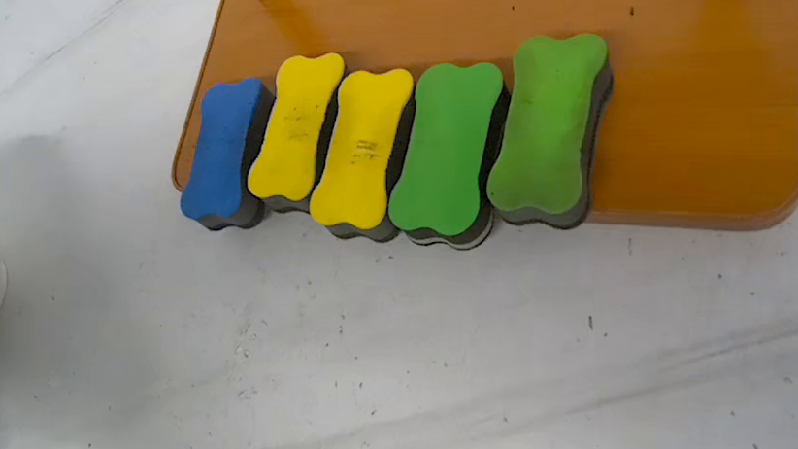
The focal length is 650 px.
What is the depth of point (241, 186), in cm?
31.0
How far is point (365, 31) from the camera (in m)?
0.339
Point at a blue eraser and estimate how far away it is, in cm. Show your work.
Location: (222, 149)
Opposite edges: (218, 229), (233, 84)
Apparent size = sqrt((233 - 218)**2 + (229 - 84)**2) = 146 px
True size ~ 7.2 cm
Distance from the camera = focal length * true size / apparent size = 650 * 7.2 / 146 = 32.1 cm
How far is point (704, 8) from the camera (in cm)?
26.4
